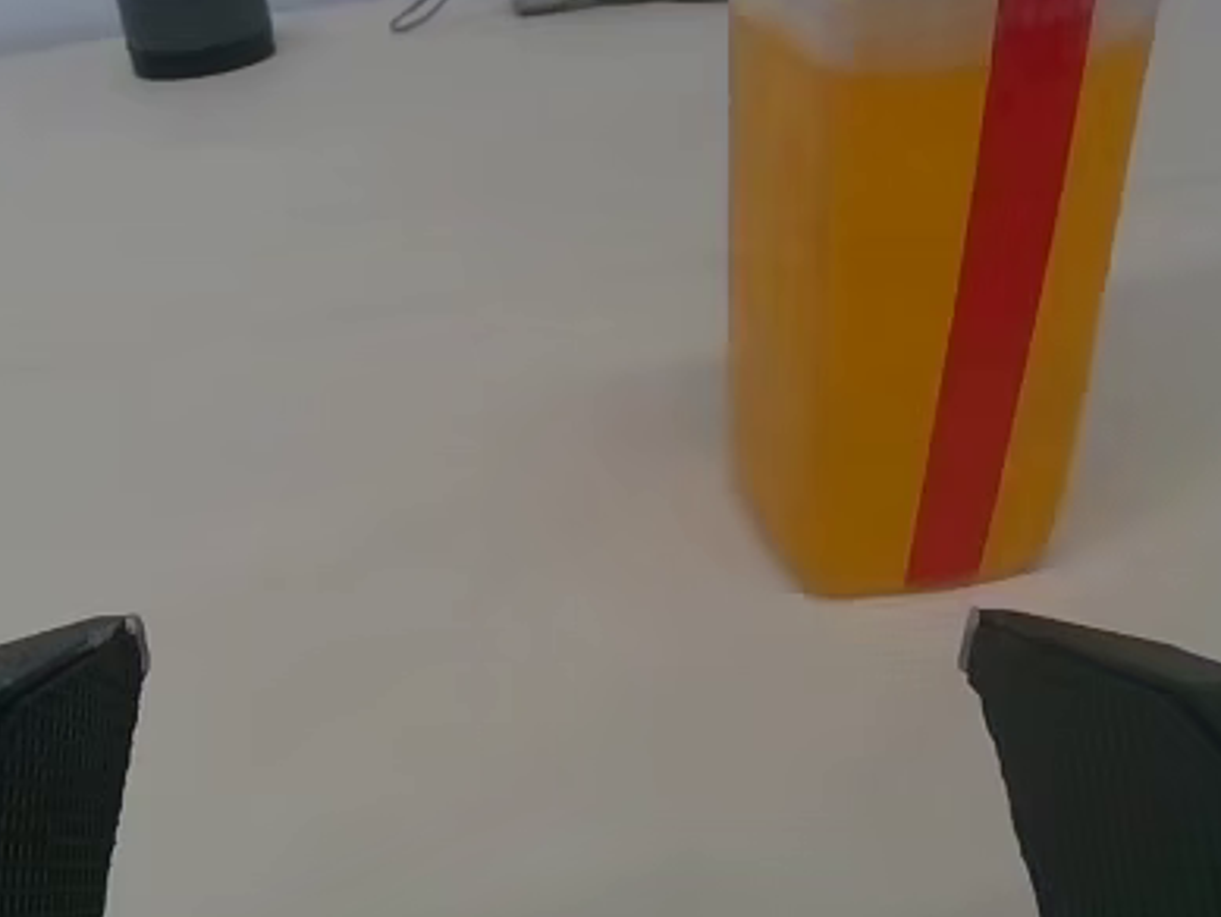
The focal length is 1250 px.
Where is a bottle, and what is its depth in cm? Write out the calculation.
Location: (949, 186)
Edge pixels: (729, 193), (1125, 193)
Size in pixels = 1125 − 729 = 396 px
Real size ≈ 5.6 cm
Depth = focal length × real size / size in pixels = 1250 × 5.6 / 396 = 17.7 cm
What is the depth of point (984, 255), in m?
0.166
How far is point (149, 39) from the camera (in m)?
0.525
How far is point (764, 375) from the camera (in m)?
0.197
